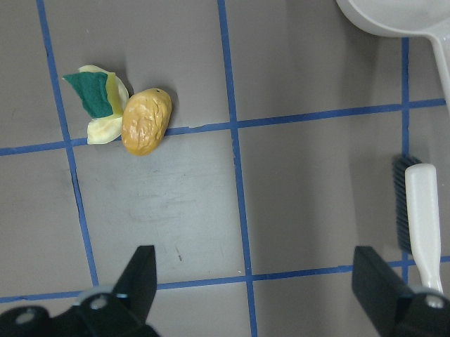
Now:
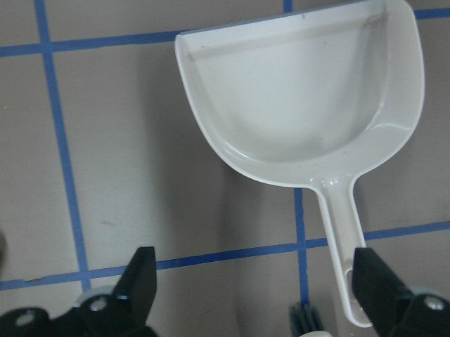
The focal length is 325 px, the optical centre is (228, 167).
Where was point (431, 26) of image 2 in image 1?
out of view
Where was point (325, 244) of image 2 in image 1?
[426, 105]
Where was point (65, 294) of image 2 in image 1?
[221, 138]
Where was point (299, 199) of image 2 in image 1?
[406, 67]
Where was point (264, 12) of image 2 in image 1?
out of view
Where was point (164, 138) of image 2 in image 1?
[301, 14]
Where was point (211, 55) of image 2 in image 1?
out of view
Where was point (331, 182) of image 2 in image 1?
[444, 38]
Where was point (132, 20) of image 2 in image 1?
out of view
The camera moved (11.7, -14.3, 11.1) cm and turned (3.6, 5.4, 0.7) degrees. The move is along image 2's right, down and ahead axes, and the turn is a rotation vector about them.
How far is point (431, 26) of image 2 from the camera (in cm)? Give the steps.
Same point in image 1: out of view, so can't triangulate
Depth ~ 34.9 cm
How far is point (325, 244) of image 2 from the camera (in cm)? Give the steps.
Same point in image 1: (426, 105)
Lens distortion: small
Corrected for the turn = (426, 105) rotated by (-3.6, -5.4, -0.7) degrees = (384, 126)
Shift in y = 126 - 244 = -118 px
Pixels from centre = 126 - 167 = -41 px
Depth = (focal length * move down - pixels from centre * move ahead) / shift = (325 * (-14.3) - (-41) * 11.1) / (-118) = (-4647.5 - (-455.1)) / (-118) = -4192.4 / (-118) = 35.5 cm
